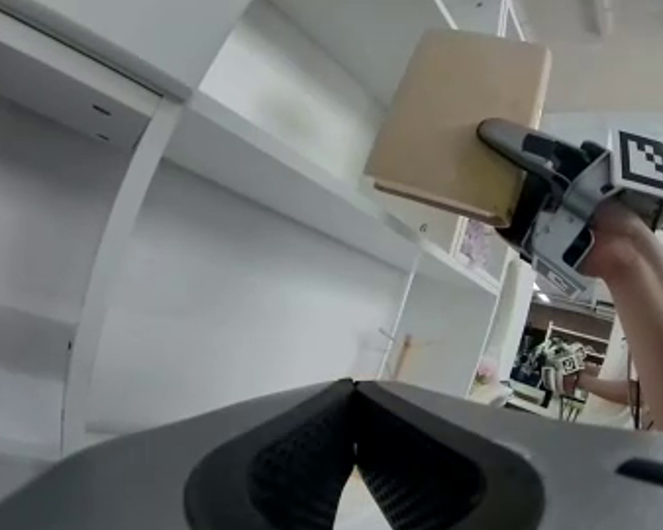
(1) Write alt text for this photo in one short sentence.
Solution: A hand-held gripper holds up a tan, block-shaped object beside white shelves.
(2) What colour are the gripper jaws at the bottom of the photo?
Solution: Black
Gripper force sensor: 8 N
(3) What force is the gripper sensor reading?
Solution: 8 N
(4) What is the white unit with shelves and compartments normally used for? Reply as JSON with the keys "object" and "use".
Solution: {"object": "shelving unit", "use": "storing and displaying things"}
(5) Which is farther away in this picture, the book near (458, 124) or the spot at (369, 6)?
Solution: the spot at (369, 6)
